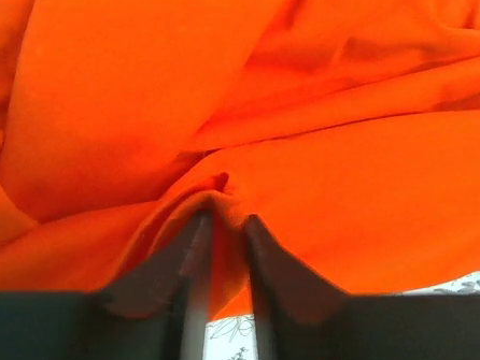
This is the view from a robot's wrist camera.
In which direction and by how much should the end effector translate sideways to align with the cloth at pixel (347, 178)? 2.3 inches to the right
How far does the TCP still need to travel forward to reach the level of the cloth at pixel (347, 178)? 1.8 inches
